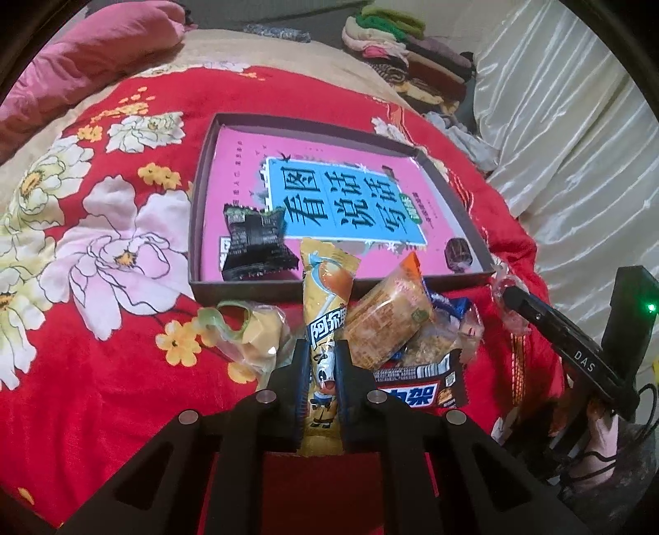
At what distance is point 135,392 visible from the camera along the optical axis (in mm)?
107

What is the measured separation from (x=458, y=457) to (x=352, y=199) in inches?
9.84

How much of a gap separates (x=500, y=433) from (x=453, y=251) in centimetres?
21.2

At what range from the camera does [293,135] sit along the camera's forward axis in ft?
0.928

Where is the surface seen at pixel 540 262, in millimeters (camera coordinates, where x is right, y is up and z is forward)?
(1293, 115, 1109)

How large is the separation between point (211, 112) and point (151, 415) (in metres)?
0.361

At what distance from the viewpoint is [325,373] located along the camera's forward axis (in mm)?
106

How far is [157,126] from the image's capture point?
0.205 meters

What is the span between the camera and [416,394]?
0.145 m

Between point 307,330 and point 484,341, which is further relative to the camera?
point 484,341

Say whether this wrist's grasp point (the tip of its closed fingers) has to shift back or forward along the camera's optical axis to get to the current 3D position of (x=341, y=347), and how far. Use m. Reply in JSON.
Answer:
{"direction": "back", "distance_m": 0.020}

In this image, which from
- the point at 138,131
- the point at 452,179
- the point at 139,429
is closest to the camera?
the point at 139,429

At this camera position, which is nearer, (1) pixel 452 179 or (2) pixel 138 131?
(2) pixel 138 131

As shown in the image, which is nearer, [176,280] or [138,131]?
[176,280]

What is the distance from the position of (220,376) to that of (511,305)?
0.230 meters

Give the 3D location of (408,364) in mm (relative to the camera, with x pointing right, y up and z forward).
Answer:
(60, -59, 169)

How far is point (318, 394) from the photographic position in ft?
0.330

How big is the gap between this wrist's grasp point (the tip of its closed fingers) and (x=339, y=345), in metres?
0.021

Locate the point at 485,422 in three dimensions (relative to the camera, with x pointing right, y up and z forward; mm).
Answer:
(159, -138, 185)

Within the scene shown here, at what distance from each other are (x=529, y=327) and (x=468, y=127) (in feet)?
5.988

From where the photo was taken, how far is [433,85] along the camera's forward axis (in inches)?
48.77

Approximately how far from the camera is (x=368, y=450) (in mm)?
65

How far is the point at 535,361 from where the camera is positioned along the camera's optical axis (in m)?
0.258

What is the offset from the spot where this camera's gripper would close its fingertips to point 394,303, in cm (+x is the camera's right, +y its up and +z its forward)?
(4.4, 2.1, 2.4)

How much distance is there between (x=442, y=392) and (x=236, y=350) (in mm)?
131

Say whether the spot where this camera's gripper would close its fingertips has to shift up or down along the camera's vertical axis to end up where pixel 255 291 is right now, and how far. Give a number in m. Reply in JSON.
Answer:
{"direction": "up", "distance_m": 0.029}

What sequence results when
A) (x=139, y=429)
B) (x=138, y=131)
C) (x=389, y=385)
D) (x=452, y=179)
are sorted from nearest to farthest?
(x=139, y=429) < (x=389, y=385) < (x=138, y=131) < (x=452, y=179)
